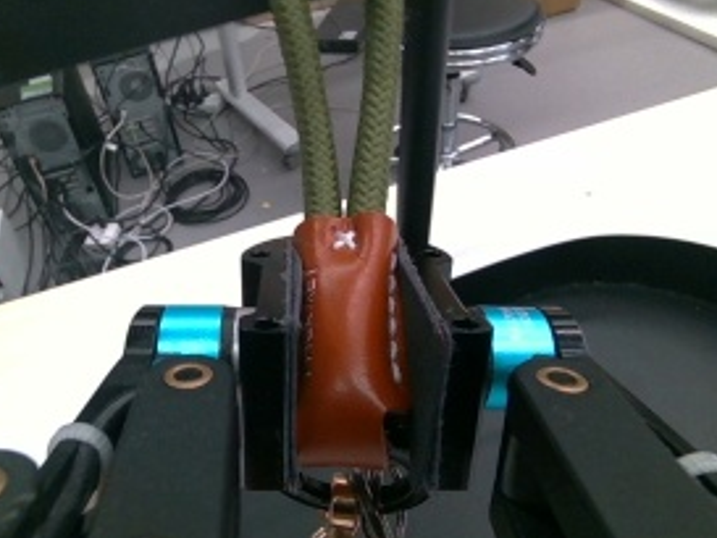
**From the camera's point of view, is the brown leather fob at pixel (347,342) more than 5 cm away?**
yes

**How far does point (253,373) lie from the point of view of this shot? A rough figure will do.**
~7 cm

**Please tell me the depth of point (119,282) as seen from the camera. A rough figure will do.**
~33 cm

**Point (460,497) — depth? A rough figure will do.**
~21 cm

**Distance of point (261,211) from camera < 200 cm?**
yes

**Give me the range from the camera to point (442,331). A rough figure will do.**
~8 cm

